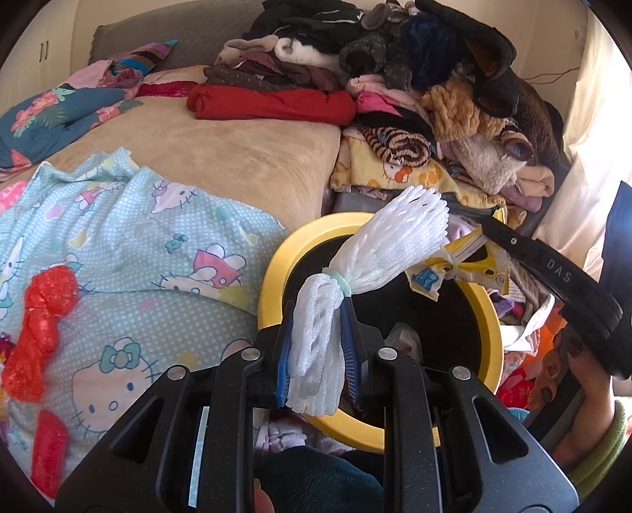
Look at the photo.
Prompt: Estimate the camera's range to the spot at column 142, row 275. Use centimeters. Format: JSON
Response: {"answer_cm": 18.7}

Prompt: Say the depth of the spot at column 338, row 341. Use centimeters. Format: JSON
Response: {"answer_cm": 10.5}

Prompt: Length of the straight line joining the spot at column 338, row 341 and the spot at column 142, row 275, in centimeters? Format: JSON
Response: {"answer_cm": 19.4}

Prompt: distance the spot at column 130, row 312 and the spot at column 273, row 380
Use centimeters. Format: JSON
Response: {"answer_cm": 18.4}

